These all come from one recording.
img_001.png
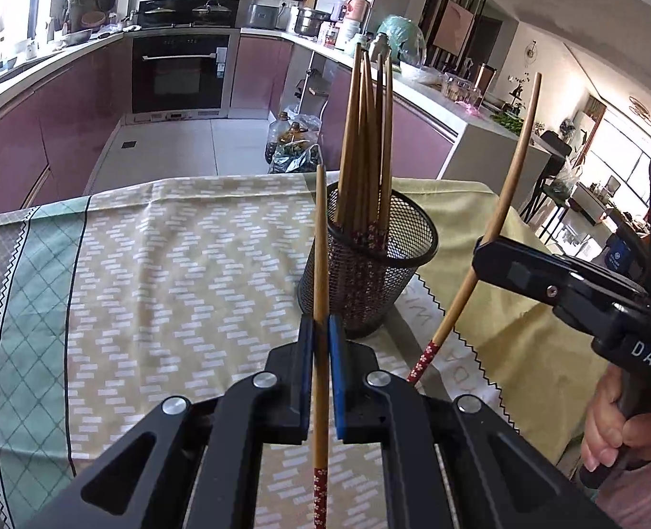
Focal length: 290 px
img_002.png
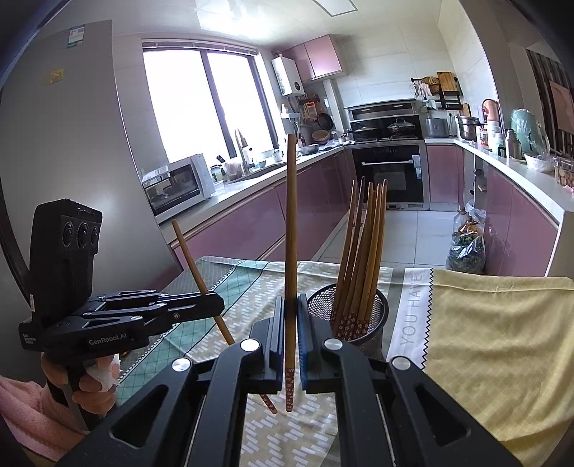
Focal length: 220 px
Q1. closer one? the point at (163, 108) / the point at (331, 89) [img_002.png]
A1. Between the point at (331, 89) and the point at (163, 108), the nearer to the camera turns out to be the point at (163, 108).

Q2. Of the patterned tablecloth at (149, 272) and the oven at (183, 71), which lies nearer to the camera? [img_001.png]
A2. Comparing the patterned tablecloth at (149, 272) with the oven at (183, 71), the nearer to the camera is the patterned tablecloth.

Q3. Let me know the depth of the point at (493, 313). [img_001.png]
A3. Seen from the camera, the point at (493, 313) lies at a depth of 29.6 cm.

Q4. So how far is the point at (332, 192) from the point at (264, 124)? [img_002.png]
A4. Measured point to point, the point at (332, 192) and the point at (264, 124) are 113.0 cm apart.

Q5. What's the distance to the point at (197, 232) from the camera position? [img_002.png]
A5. The distance between the lens and the point at (197, 232) is 85.1 cm.

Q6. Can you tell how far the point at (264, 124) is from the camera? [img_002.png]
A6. The z-distance from the camera to the point at (264, 124) is 222.6 cm.

